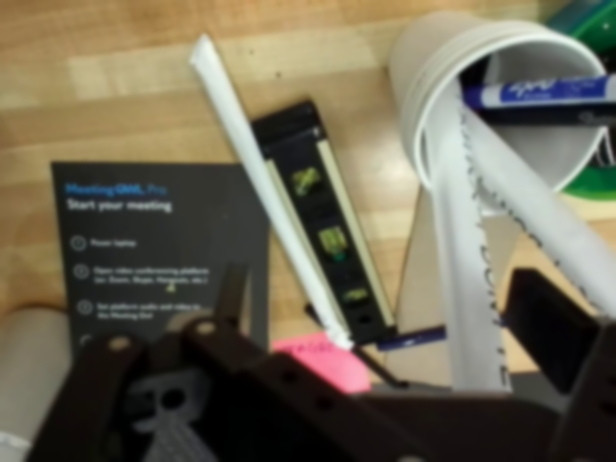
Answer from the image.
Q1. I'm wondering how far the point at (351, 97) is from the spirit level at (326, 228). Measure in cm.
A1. 8.9

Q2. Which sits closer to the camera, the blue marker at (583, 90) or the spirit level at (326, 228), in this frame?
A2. blue marker

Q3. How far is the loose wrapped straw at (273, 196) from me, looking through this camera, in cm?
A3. 30.7

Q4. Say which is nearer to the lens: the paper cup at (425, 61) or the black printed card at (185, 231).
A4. paper cup

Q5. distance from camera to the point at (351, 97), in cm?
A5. 29.5

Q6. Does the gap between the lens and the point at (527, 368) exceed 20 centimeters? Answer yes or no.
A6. yes

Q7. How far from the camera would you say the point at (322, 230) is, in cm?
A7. 32.7

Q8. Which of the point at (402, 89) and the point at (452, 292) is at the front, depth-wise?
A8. point at (452, 292)

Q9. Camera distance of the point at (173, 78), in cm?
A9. 28.3

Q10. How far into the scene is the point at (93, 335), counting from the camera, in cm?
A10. 34.2

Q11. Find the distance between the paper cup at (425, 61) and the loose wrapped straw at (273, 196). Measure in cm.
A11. 13.6

